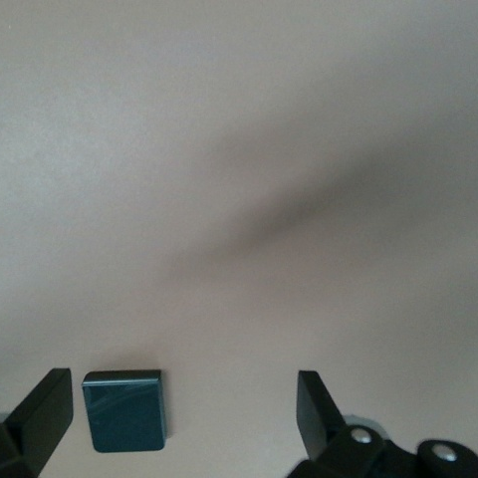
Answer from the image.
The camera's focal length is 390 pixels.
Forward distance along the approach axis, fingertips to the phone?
About 18.3 centimetres.
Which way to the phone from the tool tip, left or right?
Left.
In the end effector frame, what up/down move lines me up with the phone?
Down 12.1 centimetres.
